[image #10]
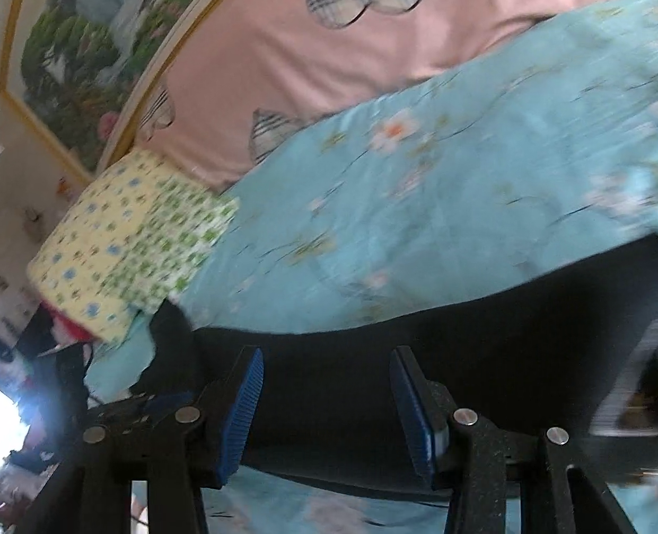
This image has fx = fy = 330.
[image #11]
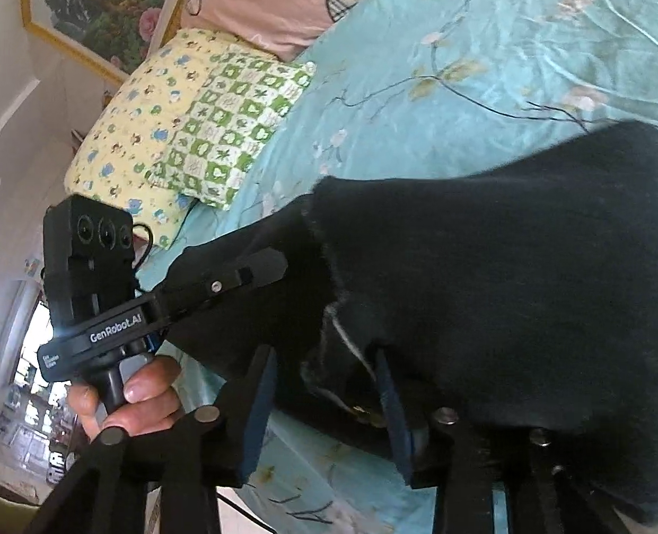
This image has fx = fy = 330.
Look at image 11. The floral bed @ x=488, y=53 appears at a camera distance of 21.3 centimetres.
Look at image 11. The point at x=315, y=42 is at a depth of 54.8 centimetres.
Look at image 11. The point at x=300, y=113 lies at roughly 49.9 centimetres from the camera.
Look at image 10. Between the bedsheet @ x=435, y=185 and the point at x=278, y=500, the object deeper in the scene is the bedsheet @ x=435, y=185.
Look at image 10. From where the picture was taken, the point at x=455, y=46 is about 45.0 centimetres away.
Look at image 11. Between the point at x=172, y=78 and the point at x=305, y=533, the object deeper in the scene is the point at x=172, y=78.
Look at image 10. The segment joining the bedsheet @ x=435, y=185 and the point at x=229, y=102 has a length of 53.5 centimetres.
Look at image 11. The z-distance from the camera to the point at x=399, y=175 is 23.1 centimetres.
